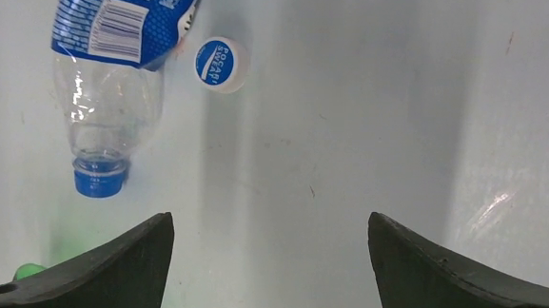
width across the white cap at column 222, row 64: 3.1 centimeters
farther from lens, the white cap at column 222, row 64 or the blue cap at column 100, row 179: the blue cap
